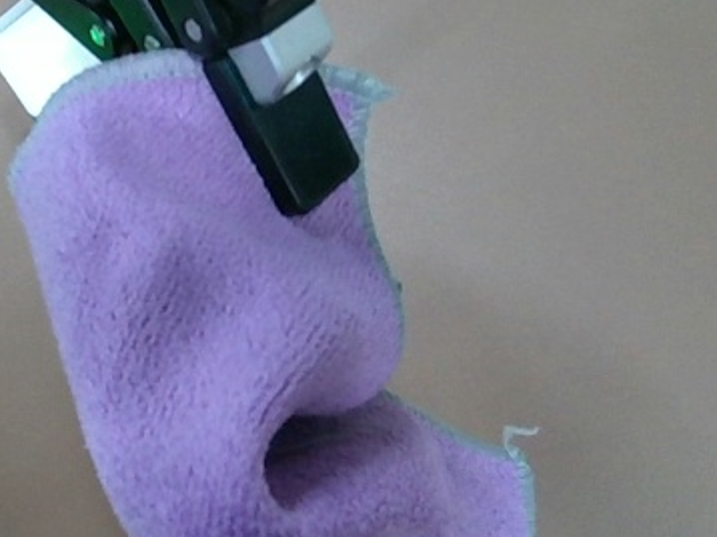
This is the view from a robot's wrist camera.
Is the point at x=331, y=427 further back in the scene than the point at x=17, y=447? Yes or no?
No.

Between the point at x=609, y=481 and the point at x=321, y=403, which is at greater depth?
The point at x=609, y=481.

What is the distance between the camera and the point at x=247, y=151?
Approx. 15.2cm.

